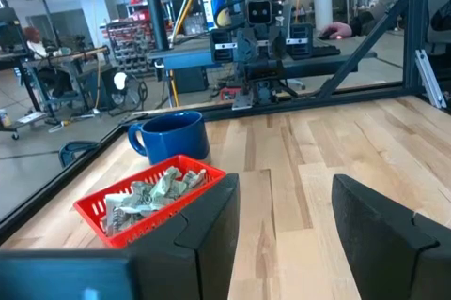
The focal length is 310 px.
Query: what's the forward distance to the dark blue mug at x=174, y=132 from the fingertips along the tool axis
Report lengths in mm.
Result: approximately 314 mm
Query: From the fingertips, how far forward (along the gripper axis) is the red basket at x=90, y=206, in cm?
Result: approximately 21.0 cm
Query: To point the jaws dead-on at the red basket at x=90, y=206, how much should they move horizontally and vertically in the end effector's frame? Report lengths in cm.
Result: 21.0 cm left, 14.8 cm down
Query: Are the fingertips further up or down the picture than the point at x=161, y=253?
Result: up
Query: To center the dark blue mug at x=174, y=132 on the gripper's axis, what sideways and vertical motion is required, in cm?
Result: 13.3 cm left, 9.1 cm down
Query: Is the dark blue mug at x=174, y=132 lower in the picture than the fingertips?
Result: no
